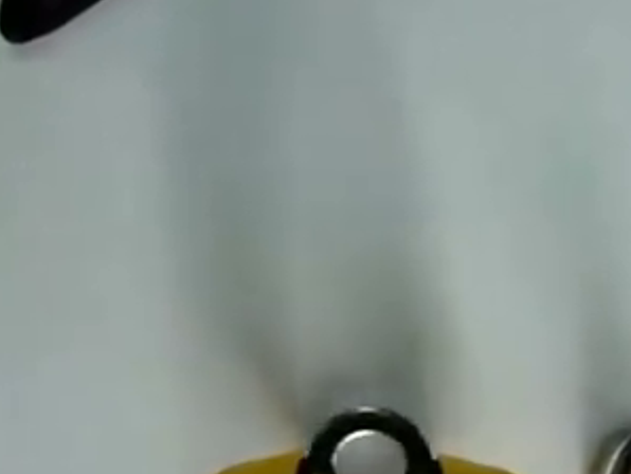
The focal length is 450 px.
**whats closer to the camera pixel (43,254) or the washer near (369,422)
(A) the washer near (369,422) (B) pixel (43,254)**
(A)

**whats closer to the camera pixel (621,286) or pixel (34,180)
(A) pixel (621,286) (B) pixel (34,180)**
(A)

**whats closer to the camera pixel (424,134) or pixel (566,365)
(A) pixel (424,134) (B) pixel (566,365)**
(B)

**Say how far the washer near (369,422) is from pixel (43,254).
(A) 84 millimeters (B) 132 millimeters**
(B)

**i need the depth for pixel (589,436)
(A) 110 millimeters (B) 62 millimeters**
(A)

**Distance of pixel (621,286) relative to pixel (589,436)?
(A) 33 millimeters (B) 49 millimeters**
(B)

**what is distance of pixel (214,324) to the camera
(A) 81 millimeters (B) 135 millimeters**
(B)

